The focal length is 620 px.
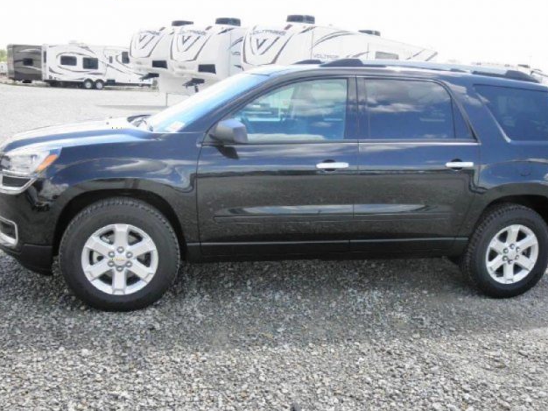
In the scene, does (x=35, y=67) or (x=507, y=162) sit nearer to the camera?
(x=507, y=162)

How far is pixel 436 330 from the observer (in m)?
4.34

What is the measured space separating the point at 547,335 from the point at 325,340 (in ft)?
5.41

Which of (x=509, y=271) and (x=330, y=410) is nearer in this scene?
(x=330, y=410)

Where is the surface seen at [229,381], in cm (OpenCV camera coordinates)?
(-25, 101, 353)

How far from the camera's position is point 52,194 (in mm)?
4262

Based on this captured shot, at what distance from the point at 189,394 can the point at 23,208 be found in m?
1.88

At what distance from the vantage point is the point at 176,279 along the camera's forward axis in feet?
16.6

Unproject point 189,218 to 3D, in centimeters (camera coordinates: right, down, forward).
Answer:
(-61, 10, 445)

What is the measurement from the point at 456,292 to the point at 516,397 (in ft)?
5.39

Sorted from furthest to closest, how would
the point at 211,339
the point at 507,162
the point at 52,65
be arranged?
the point at 52,65
the point at 507,162
the point at 211,339

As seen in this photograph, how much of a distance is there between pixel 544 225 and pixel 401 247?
124 cm

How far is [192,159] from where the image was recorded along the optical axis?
14.4 ft

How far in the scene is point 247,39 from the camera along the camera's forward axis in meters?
18.5

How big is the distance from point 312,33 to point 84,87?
25.9 m

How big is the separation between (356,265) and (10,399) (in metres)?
3.25

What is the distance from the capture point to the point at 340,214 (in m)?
4.63

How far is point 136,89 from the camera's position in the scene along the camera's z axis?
1709 inches

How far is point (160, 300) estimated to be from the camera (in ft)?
15.2

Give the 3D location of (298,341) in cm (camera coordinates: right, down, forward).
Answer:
(16, 91, 409)

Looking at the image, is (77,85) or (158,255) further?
(77,85)

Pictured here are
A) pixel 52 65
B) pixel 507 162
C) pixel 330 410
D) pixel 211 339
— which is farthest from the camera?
pixel 52 65

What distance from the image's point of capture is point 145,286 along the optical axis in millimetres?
4379
